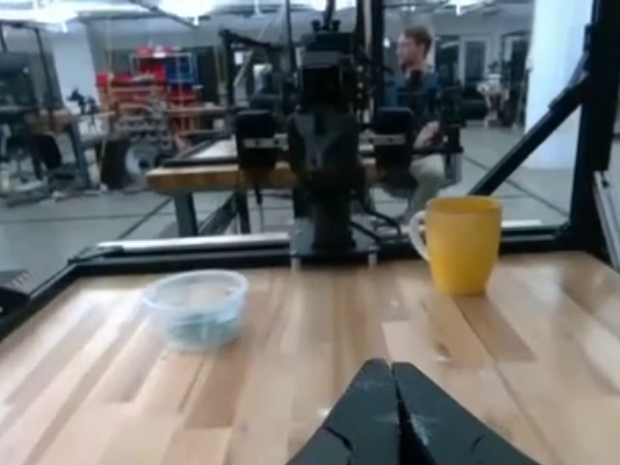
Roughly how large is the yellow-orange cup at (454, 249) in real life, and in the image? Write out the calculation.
Real span ≈ 11.2 cm
Edges: (454, 198), (454, 293)
Apparent span = 293 − 198 = 95 px
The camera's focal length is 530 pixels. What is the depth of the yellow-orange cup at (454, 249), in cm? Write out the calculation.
Distance from the camera = focal length × real span / apparent span = 530 × 11.2 / 95 = 62.5 cm
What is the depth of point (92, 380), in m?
0.48
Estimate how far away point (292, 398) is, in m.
0.44
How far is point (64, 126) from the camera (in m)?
4.63
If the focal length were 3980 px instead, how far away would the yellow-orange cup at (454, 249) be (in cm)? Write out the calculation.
Distance from the camera = focal length × real span / apparent span = 3980 × 11.2 / 95 = 469.2 cm
